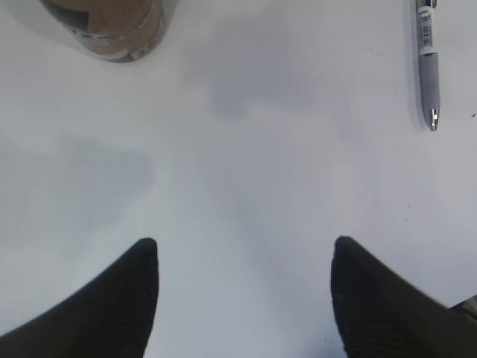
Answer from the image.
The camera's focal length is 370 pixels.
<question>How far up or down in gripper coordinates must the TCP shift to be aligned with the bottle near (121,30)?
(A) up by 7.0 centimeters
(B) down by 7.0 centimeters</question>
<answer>A</answer>
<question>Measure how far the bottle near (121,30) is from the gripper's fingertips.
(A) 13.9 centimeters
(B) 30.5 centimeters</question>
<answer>A</answer>
